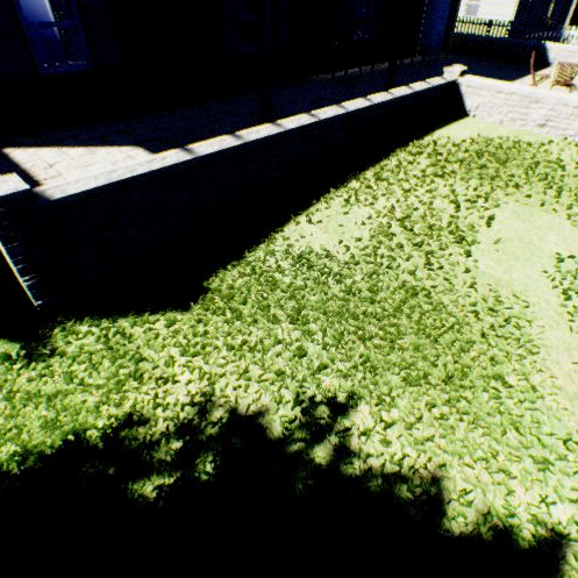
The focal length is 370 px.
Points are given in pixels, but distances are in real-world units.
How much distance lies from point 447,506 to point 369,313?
6.56 feet

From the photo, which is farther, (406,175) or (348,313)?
(406,175)

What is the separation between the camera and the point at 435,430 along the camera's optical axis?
336 centimetres

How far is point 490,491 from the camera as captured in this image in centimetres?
303

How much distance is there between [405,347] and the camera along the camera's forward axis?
13.0 ft

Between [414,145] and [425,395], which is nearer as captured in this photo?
[425,395]

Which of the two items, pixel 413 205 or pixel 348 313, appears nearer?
pixel 348 313

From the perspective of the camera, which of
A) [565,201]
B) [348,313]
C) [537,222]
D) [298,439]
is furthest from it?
[565,201]

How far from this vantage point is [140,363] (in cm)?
424

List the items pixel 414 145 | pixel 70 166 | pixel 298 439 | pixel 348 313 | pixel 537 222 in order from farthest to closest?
pixel 414 145
pixel 70 166
pixel 537 222
pixel 348 313
pixel 298 439

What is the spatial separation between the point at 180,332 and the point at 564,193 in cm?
654

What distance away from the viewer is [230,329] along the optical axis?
436cm

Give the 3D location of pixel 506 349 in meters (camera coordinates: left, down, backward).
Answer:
(-2.34, 0.65, -3.86)

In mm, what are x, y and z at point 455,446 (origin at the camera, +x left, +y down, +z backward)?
(-1451, 1353, -3212)

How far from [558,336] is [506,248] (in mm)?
1562

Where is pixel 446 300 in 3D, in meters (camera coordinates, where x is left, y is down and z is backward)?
(-1.94, 0.14, -4.44)

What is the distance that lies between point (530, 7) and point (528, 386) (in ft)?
98.8

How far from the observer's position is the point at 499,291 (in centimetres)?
435

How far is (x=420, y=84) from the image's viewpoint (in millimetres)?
8041

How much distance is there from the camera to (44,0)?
447 inches

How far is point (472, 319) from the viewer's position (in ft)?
13.8

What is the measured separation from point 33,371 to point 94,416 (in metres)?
1.03

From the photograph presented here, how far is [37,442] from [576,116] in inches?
426
